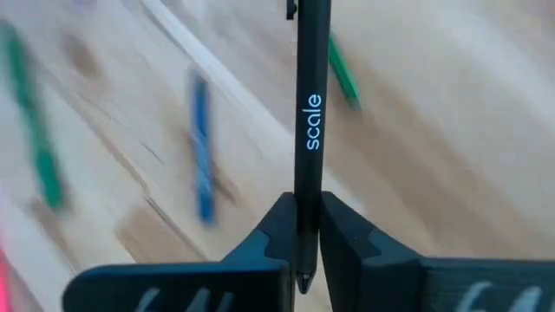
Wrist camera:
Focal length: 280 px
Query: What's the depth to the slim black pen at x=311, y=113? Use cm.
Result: around 8.6 cm
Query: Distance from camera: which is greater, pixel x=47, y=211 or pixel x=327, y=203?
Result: pixel x=47, y=211
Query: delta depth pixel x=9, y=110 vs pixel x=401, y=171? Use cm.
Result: around 6.4 cm
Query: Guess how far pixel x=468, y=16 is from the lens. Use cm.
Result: around 13.0 cm
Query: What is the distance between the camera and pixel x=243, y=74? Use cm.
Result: around 15.8 cm
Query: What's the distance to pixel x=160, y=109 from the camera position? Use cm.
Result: around 17.2 cm
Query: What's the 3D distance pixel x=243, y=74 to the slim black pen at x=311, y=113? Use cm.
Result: around 8.6 cm
